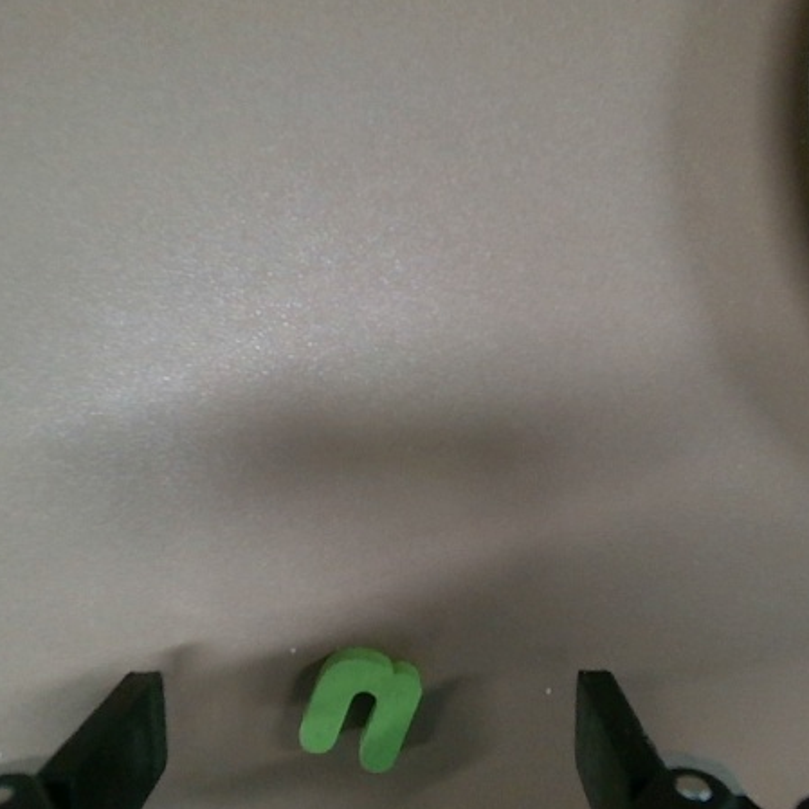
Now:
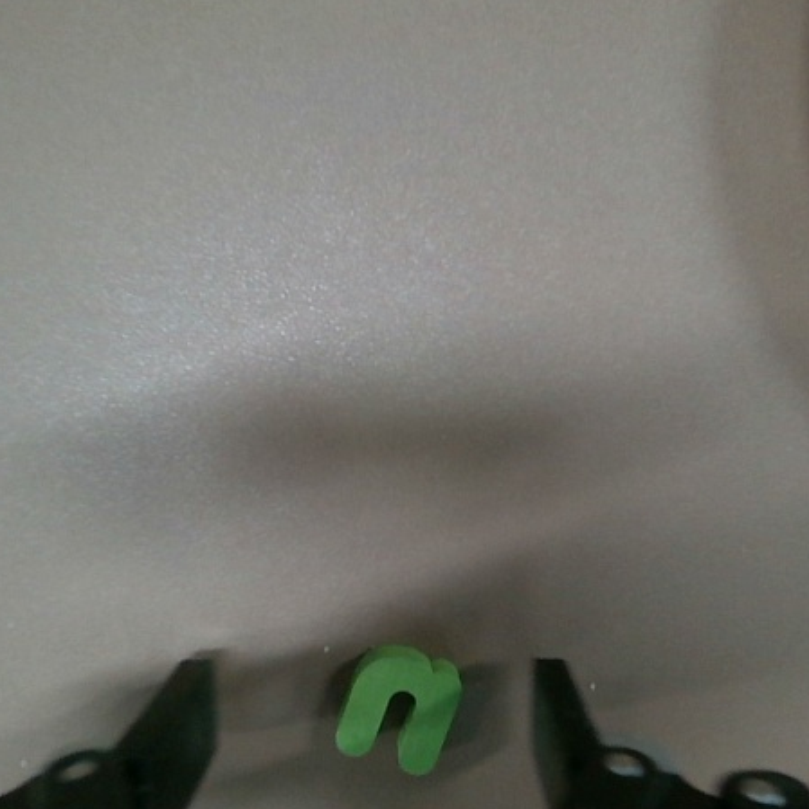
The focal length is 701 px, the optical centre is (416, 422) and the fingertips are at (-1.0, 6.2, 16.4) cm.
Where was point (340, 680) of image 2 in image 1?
[306, 680]
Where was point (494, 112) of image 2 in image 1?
[463, 142]
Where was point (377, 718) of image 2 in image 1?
[339, 717]
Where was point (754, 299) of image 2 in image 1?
[708, 324]
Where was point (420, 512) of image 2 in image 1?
[387, 521]
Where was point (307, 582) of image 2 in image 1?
[276, 586]
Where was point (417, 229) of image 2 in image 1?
[387, 251]
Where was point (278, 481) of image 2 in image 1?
[250, 489]
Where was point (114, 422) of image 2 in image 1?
[94, 429]
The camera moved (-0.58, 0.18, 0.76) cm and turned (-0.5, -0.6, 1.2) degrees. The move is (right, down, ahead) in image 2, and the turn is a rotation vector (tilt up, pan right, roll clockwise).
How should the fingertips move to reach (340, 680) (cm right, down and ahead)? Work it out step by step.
Same point in image 1: (306, 680)
Lens distortion: small
Without the rotation = (306, 680) rotated by (0.5, 0.6, -1.2) degrees = (319, 675)
Disparity in x = 319 − 340 = -21 px
Pixels from centre = 319 − 416 = -97 px
Depth = (focal length × move right − pixels from centre × move ahead) ÷ disparity = (701 × (-0.58) − (-97) × 0.76) ÷ (-21) = (-406.58 − (-73.72)) ÷ (-21) = -332.86 ÷ (-21) = 15.9 cm
Right of the camera = (x − centre x) × depth ÷ focal length = (340 − 416) × 15.9 ÷ 701 = -1.7 cm
Down from the camera = (y − centre y) × depth ÷ focal length = (680 − 422) × 15.9 ÷ 701 = 5.9 cm
From the fingertips = (right, down, depth) − fingertips = (-1.7, 5.9, 15.9) − (-1.0, 6.2, 16.4) = (-0.7, -0.3, -0.5) cm
Between the fingers? yes
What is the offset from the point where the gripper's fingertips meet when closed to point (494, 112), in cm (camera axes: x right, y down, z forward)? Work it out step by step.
Same point in image 1: (463, 142)
Lens distortion: small
Without the rotation = (463, 142) rotated by (0.5, 0.6, -1.2) degrees = (465, 134)
Disparity in x = 465 − 494 = -29 px
Pixels from centre = 465 − 416 = 49 px
Depth = (focal length × move right − pixels from centre × move ahead) ÷ disparity = (701 × (-0.58) − 49 × 0.76) ÷ (-29) = (-406.58 − 37.24) ÷ (-29) = -443.82 ÷ (-29) = 15.3 cm
Right of the camera = (x − centre x) × depth ÷ focal length = (494 − 416) × 15.3 ÷ 701 = 1.7 cm
Down from the camera = (y − centre y) × depth ÷ focal length = (112 − 422) × 15.3 ÷ 701 = -6.8 cm
From the fingertips = (right, down, depth) − fingertips = (1.7, -6.8, 15.3) − (-1.0, 6.2, 16.4) = (2.7, -13.0, -1.1) cm
Between the fingers? no
